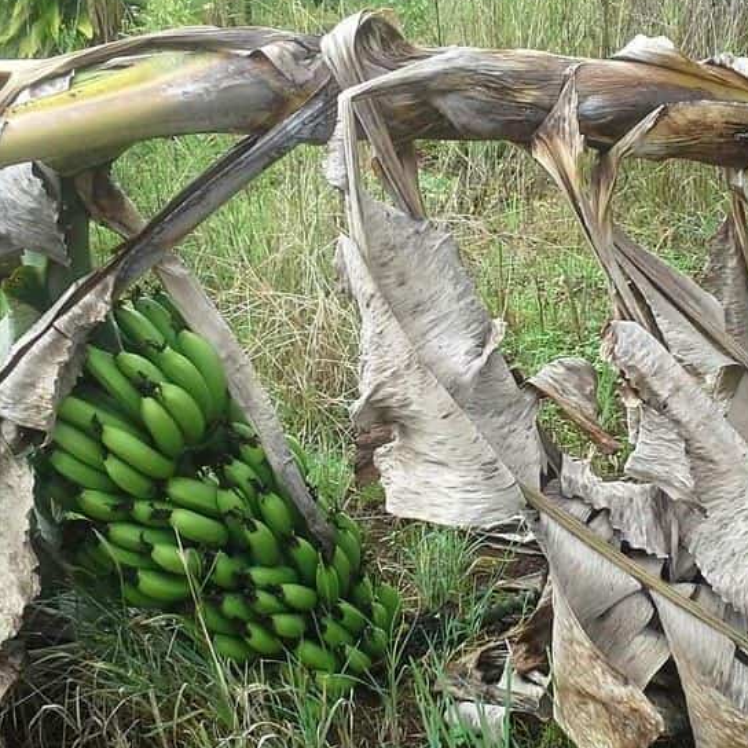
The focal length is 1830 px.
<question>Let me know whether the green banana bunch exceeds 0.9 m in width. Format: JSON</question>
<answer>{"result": false}</answer>
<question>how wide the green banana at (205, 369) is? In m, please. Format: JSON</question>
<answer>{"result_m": 0.04}</answer>
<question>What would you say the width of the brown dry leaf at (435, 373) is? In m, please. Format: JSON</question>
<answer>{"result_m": 0.22}</answer>
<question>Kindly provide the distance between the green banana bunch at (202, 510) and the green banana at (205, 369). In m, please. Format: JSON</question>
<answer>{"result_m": 0.22}</answer>
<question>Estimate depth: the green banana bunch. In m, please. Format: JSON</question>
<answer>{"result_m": 2.88}</answer>
